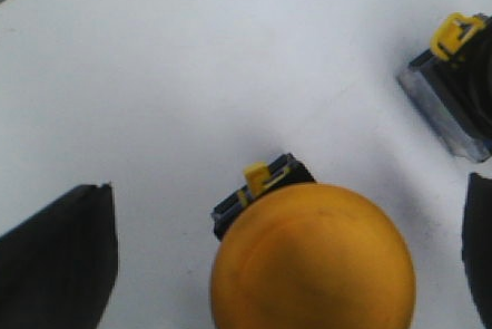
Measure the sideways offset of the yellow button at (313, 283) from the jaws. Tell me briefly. From here, 0.5 cm to the right.
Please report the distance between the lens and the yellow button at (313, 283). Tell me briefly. It's 10.0 cm away.
